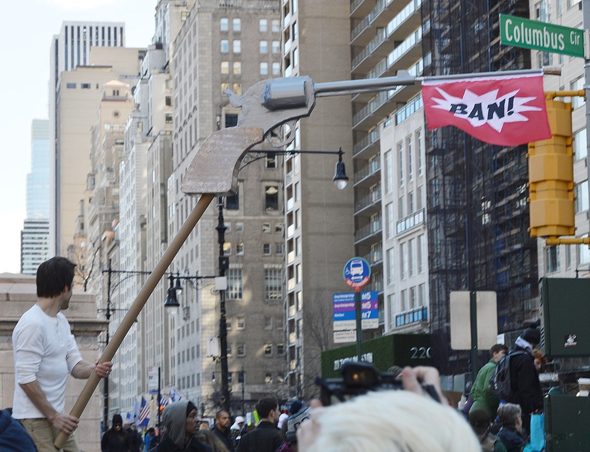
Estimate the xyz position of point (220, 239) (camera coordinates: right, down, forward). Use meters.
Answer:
(-1.85, 0.34, 29.38)

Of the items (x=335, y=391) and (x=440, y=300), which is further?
(x=440, y=300)

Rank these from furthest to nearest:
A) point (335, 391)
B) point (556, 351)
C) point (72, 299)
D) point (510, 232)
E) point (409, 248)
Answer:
point (409, 248)
point (510, 232)
point (72, 299)
point (556, 351)
point (335, 391)

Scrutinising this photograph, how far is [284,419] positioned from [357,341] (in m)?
6.73

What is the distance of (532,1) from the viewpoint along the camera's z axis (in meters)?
56.3

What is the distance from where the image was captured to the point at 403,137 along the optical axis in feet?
248

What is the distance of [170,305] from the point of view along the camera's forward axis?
119 feet

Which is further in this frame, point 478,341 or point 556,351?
point 478,341

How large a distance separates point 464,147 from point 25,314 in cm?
5171

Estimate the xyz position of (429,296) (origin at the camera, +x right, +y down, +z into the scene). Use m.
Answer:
(7.13, 3.75, 62.81)

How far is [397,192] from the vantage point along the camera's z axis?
77.6 m

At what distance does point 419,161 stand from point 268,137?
62.5 meters

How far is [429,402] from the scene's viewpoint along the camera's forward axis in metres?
1.96

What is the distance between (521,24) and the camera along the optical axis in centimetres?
1415

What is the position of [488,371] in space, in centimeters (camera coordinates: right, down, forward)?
(199, 150, 1218)

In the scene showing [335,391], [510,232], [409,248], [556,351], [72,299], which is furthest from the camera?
[409,248]

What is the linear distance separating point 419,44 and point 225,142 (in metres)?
68.8

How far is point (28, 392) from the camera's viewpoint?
6.74m

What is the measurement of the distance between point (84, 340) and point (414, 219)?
5954cm

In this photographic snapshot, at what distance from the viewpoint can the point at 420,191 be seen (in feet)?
241

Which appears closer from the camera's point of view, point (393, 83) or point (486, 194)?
point (393, 83)

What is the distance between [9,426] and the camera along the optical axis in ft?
15.7

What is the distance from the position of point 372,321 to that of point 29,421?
72.7 feet
